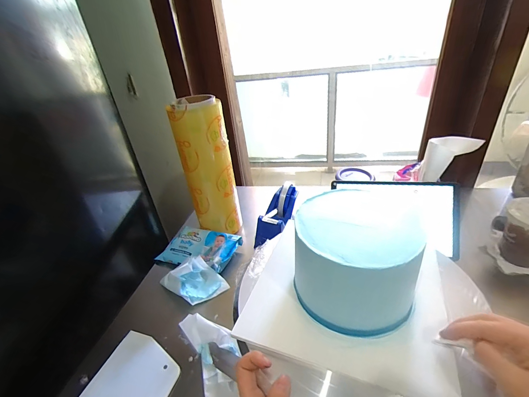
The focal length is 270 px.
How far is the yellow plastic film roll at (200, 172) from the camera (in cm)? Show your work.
Opposite edges: (191, 96), (216, 231)
True span ≈ 31.0 cm
Apparent span = √((216 − 191)² + (231 − 96)²) = 137 px
Distance = focal length × true span ÷ apparent span = 270 × 31.0 ÷ 137 = 61.1 cm
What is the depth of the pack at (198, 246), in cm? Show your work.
Opposite edges: (155, 259), (242, 239)
True span ≈ 19.9 cm
Apparent span = √((242 − 155)² + (259 − 239)²) = 89 px
Distance = focal length × true span ÷ apparent span = 270 × 19.9 ÷ 89 = 60.4 cm
